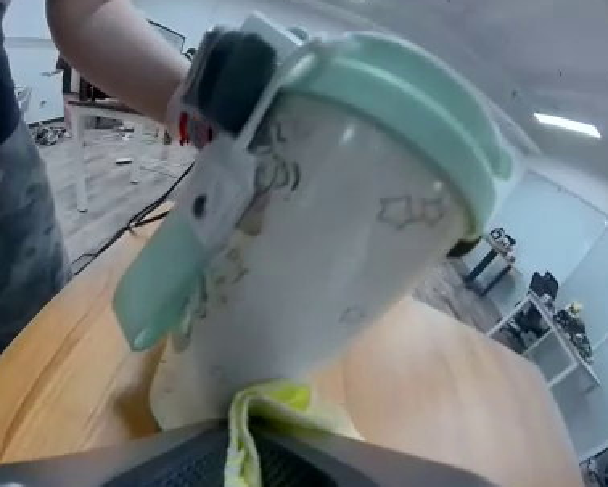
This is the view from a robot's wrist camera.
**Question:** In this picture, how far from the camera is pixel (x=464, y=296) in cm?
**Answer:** 320.7 centimeters

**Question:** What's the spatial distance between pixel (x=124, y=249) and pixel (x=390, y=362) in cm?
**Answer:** 34.1 centimeters

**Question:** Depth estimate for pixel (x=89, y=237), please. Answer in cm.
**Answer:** 114.9 centimeters

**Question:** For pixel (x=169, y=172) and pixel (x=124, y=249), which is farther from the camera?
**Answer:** pixel (x=169, y=172)

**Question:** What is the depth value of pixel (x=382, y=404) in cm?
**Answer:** 21.0 centimeters

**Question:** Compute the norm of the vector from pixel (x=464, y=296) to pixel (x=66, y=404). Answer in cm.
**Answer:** 397.7 centimeters

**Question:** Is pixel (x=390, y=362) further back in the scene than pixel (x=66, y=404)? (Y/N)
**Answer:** Y

